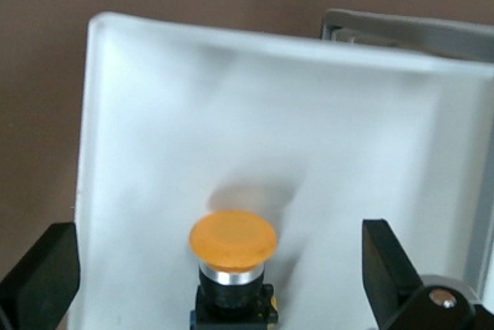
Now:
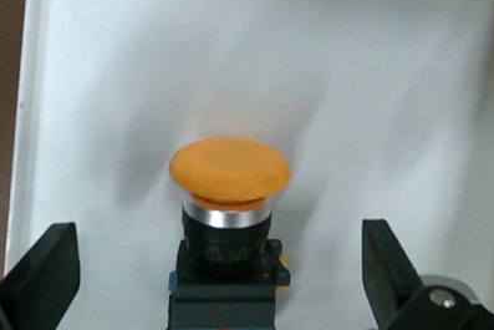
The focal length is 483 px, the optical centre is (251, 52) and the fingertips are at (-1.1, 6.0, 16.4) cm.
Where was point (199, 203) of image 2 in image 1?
[211, 267]
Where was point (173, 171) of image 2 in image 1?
[192, 243]
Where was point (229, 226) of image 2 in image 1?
[232, 283]
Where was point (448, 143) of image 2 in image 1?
[400, 208]
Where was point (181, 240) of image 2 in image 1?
[198, 286]
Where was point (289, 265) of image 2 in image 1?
[278, 305]
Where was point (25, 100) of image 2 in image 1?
[83, 188]
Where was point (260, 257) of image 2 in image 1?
[257, 300]
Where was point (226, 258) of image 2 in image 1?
[231, 305]
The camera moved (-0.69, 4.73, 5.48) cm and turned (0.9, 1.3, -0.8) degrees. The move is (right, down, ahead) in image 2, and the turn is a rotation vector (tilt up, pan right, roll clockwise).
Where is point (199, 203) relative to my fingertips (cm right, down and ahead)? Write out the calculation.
Match in image 1: (211, 267)
Lens distortion: small
Without the rotation = (211, 267) rotated by (-0.9, -1.3, 0.8) degrees = (197, 276)
Shift in y = 276 − 203 = 73 px
Pixels from centre = 276 − 52 = 224 px
Depth = (focal length × move down − pixels from centre × move ahead) ÷ shift = (483 × 4.73 − 224 × 5.48) ÷ 73 = (2284.59 − 1227.52) ÷ 73 = 1057.07 ÷ 73 = 14.5 cm
Right of the camera = (x − centre x) × depth ÷ focal length = (199 − 251) × 14.5 ÷ 483 = -1.6 cm
Down from the camera = (y − centre y) × depth ÷ focal length = (203 − 52) × 14.5 ÷ 483 = 4.5 cm
From the fingertips = (right, down, depth) − fingertips = (-1.6, 4.5, 14.5) − (-1.1, 6.0, 16.4) = (-0.5, -1.5, -1.9) cm
Between the fingers? maybe
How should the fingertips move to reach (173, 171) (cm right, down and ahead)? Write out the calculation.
Match in image 1: (192, 243)
Lens distortion: small
Without the rotation = (192, 243) rotated by (-0.9, -1.3, 0.8) degrees = (178, 252)
Shift in y = 252 − 171 = 81 px
Pixels from centre = 252 − 52 = 200 px
Depth = (focal length × move down − pixels from centre × move ahead) ÷ shift = (483 × 4.73 − 200 × 5.48) ÷ 81 = (2284.59 − 1096) ÷ 81 = 1188.59 ÷ 81 = 14.7 cm
Right of the camera = (x − centre x) × depth ÷ focal length = (173 − 251) × 14.7 ÷ 483 = -2.4 cm
Down from the camera = (y − centre y) × depth ÷ focal length = (171 − 52) × 14.7 ÷ 483 = 3.6 cm
From the fingertips = (right, down, depth) − fingertips = (-2.4, 3.6, 14.7) − (-1.1, 6.0, 16.4) = (-1.3, -2.4, -1.7) cm
Between the fingers? no
